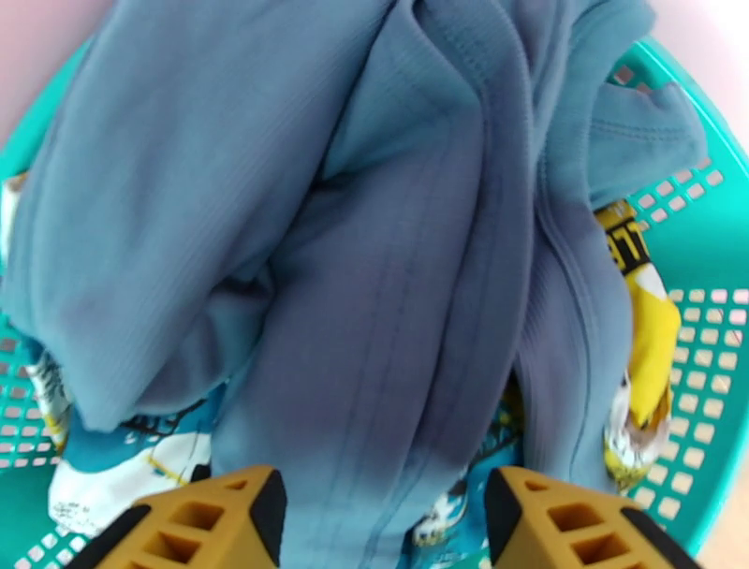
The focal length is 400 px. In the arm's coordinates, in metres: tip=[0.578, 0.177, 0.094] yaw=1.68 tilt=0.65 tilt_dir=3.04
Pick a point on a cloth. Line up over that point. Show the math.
Cloth: pixel (636, 437)
Going straight down, the gripper lands at: (383, 475)
Offset right in the picture ≈ 0.090 m
Offset up in the picture ≈ 0.000 m
Picture right, in the arm's axes = (cos(yaw), sin(yaw)) = (cos(1.68), sin(1.68)) = (-0.109, 0.994)
Picture up, in the arm's axes = (-sin(yaw), cos(yaw)) = (-0.994, -0.109)
Move = offset right × picture right + offset up × picture up = 0.090 × (-0.109, 0.994) + 0.000 × (-0.994, -0.109) = (-0.010, 0.089) m
Target = tip + move = (0.578, 0.177) + (-0.010, 0.089) = (0.568, 0.266) m
Length of the move = √((-0.010)² + 0.089²) = 0.090 m
Lined up before the move (within 0.02 m)? 0.090 ≥ 0.02, so no
